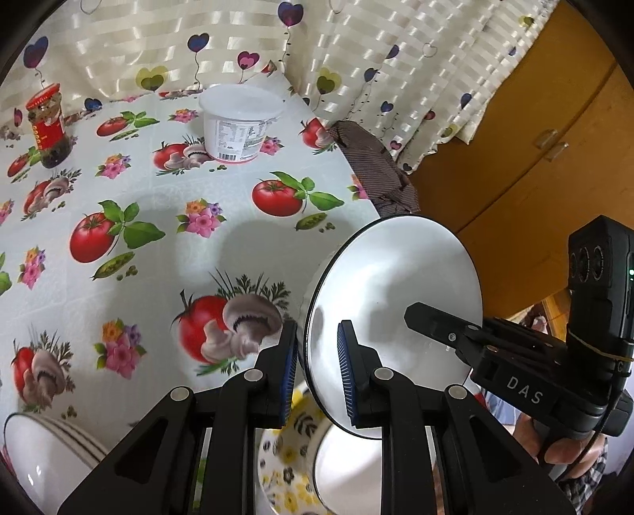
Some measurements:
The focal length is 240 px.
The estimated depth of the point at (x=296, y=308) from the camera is 251 mm.
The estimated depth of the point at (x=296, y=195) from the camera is 328 mm.
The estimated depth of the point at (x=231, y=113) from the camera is 237 mm.
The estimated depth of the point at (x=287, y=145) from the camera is 374 mm.
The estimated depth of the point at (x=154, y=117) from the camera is 308 mm.
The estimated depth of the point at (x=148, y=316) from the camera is 188 mm.
